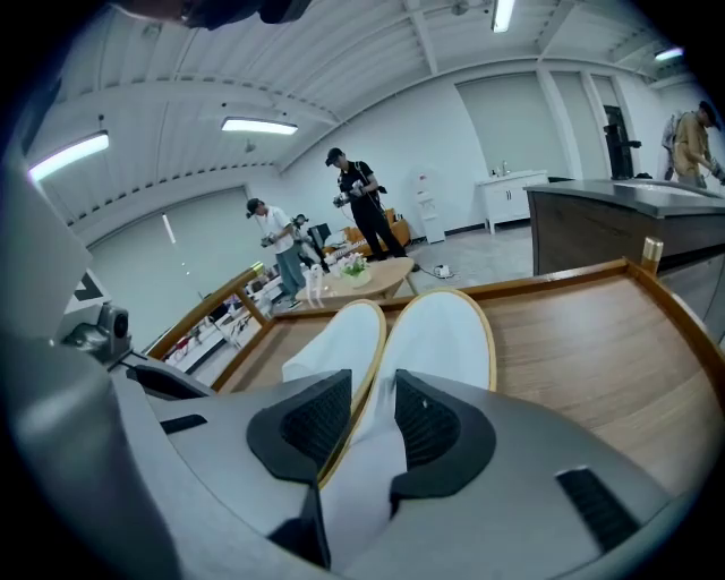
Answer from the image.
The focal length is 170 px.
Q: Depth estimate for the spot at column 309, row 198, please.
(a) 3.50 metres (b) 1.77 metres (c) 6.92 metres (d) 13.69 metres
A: a
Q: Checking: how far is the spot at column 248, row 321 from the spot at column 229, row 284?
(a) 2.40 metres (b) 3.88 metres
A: a
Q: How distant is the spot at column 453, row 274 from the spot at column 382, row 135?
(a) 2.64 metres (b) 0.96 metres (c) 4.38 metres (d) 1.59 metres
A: a
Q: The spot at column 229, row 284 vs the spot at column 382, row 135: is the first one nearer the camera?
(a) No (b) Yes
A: b
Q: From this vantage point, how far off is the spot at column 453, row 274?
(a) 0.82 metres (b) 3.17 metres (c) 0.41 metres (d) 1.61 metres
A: d
